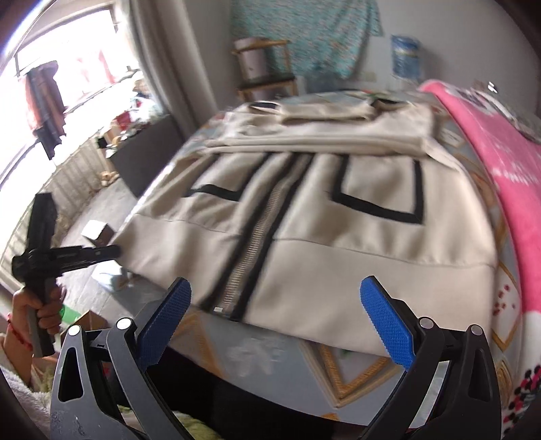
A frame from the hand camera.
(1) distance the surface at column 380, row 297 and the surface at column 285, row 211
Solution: 6.4 in
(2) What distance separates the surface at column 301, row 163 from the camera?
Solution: 12.0 in
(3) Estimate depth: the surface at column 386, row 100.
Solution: 13.7 in
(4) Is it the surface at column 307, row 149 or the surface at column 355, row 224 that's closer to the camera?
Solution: The surface at column 355, row 224
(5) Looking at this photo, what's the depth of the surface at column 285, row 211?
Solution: 9.2 in
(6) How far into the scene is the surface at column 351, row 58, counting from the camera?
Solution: 51.5 in
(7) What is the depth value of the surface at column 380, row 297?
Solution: 3.3 in
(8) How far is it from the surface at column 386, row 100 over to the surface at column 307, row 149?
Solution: 9.7 in
